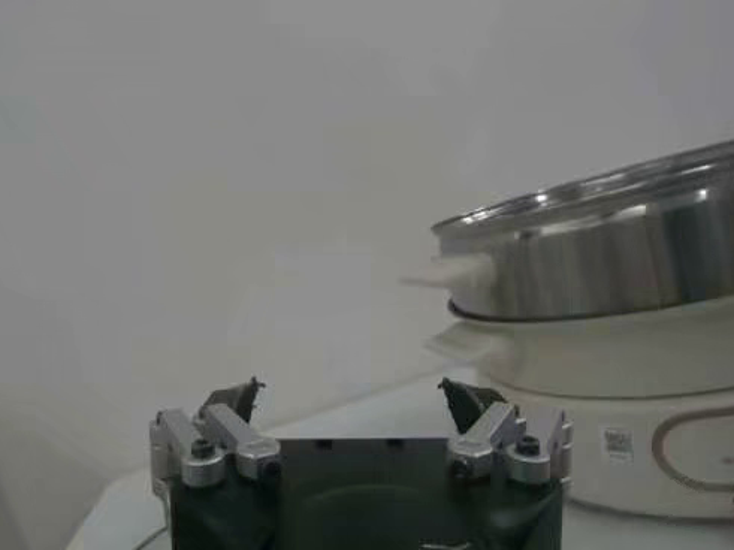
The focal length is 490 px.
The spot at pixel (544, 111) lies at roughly 70.5 cm from the camera.
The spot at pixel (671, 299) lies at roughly 29.0 cm from the camera.
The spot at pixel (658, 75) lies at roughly 73.6 cm from the camera.
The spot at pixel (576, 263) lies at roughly 30.5 cm from the camera.
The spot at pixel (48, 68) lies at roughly 53.9 cm from the camera.
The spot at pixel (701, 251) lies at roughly 28.3 cm from the camera.
